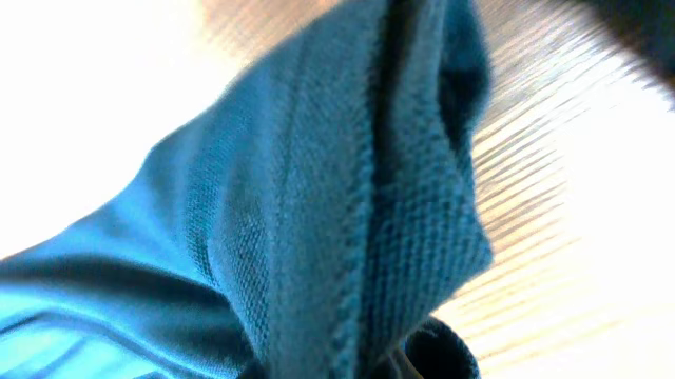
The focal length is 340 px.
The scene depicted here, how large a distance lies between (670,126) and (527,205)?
6.3cm

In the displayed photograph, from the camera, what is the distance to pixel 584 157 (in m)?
0.154

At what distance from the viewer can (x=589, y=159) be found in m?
0.155

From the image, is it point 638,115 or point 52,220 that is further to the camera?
point 52,220

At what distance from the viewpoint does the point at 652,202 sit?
159 millimetres

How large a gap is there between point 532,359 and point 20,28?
0.338m

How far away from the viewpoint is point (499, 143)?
0.157 meters

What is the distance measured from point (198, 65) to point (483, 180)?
14.8 centimetres

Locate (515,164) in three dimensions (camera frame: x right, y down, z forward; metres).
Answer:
(0.085, -0.011, 0.161)

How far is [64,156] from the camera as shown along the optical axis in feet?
0.645

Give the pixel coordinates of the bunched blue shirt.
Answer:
[348,211]

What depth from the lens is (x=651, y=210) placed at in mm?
160

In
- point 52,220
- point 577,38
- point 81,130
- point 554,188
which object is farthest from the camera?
point 52,220

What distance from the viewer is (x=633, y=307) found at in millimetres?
186

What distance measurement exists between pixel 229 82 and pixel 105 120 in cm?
7.7

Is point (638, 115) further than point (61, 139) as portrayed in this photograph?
No

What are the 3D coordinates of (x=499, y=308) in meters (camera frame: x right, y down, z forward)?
(0.097, 0.071, 0.199)

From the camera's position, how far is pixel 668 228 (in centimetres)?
16.3
